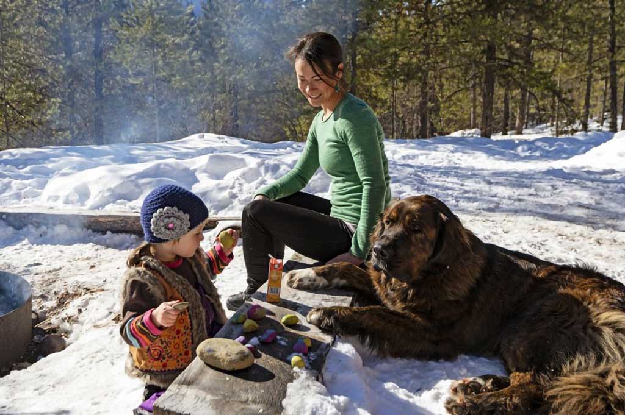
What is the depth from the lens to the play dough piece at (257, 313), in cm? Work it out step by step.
Edge pixels: (247, 312), (265, 312)
Real size across the line of sight ≈ 10.1 cm
Apparent size = 265 − 247 = 18 px
Focal length ≈ 450 px
Distance = focal length × real size ÷ apparent size = 450 × 10.1 ÷ 18 = 252.5 cm
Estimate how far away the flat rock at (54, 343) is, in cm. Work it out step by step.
Edge pixels: (38, 345), (66, 345)
Real size across the line of sight ≈ 21.8 cm
Apparent size = 66 − 38 = 28 px
Distance = focal length × real size ÷ apparent size = 450 × 21.8 ÷ 28 = 350.4 cm
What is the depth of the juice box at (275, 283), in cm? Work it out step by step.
Edge pixels: (276, 258), (272, 303)
Real size across the line of sight ≈ 26.5 cm
Apparent size = √((276 − 272)² + (303 − 258)²) = 45 px
Distance = focal length × real size ÷ apparent size = 450 × 26.5 ÷ 45 = 265.0 cm
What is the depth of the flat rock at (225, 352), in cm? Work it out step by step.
Edge pixels: (196, 348), (254, 360)
Real size across the line of sight ≈ 25.5 cm
Apparent size = √((254 − 196)² + (360 − 348)²) = 59 px
Distance = focal length × real size ÷ apparent size = 450 × 25.5 ÷ 59 = 194.5 cm
